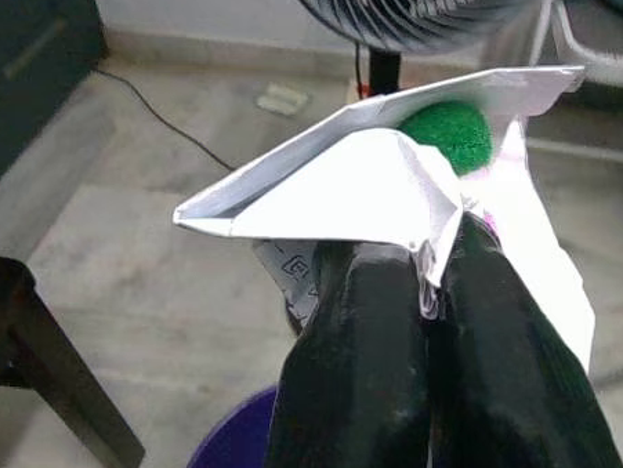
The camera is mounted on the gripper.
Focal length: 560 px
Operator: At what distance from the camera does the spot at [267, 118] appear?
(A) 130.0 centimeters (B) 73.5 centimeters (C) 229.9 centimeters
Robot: A
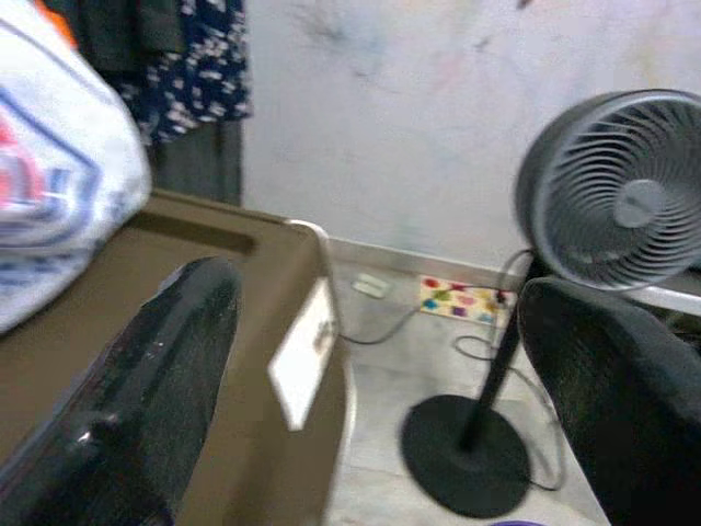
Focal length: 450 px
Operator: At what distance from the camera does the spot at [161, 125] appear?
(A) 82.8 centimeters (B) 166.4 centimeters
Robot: A
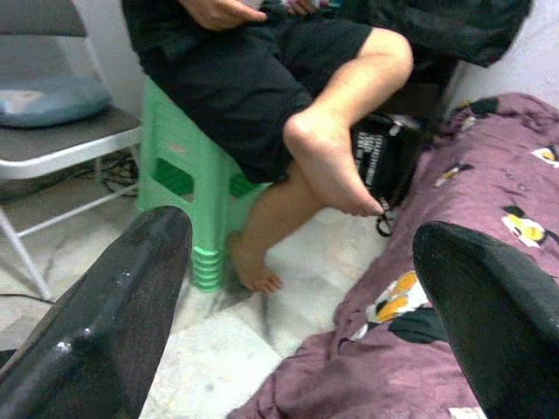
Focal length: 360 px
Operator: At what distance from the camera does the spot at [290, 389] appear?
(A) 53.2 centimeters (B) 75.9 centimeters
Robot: B
